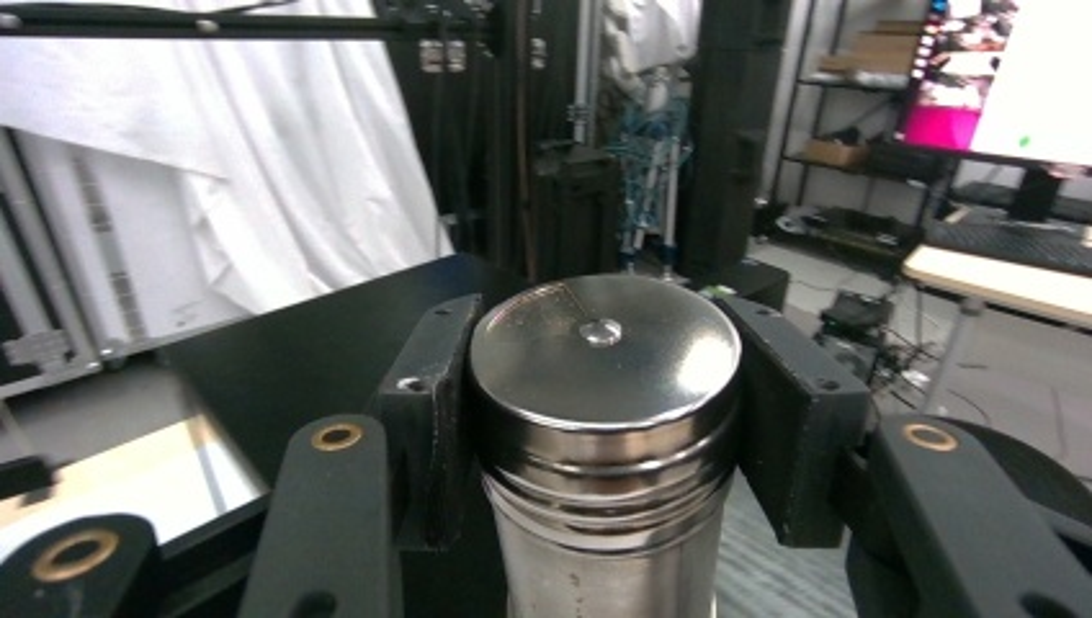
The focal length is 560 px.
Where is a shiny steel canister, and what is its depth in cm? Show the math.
Location: (575, 462)
Edges: (480, 446), (730, 446)
Size in the image = 730 - 480 = 250 px
Actual size ~ 3.4 cm
Depth = focal length * actual size / size in the image = 560 * 3.4 / 250 = 7.6 cm
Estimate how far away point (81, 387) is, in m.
1.66
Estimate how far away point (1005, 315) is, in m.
1.33
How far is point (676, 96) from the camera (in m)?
2.25
